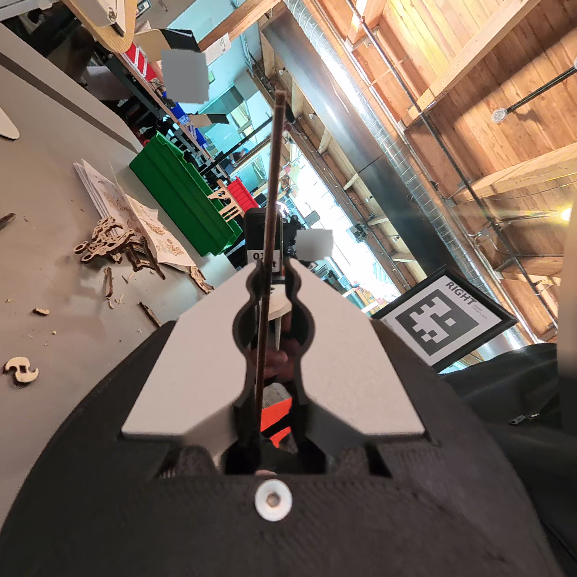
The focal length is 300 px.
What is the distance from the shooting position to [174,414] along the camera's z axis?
6.5 centimetres

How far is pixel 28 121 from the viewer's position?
395 mm

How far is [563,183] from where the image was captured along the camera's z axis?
3063 mm

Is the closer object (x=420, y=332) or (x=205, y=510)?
(x=205, y=510)

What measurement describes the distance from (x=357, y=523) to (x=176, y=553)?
2.7cm

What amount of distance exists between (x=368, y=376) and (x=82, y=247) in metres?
0.331

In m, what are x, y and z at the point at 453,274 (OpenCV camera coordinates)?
(0.485, -0.041, 0.906)

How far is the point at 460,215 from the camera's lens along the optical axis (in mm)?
4394

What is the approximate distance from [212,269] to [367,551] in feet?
2.389

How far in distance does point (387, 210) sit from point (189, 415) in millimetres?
4935

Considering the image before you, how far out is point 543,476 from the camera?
0.777 ft

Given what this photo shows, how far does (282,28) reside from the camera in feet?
14.168

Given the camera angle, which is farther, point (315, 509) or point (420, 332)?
point (420, 332)

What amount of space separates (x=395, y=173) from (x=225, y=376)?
4996 millimetres

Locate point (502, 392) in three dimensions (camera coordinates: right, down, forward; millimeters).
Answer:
(225, 110, 324)

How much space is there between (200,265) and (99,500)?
0.648 metres

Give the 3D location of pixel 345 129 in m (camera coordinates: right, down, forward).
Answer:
(0.820, -2.321, 4.441)

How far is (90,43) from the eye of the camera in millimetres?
2239

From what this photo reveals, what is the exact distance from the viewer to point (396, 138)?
3.895 metres

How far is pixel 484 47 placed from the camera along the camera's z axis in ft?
8.246
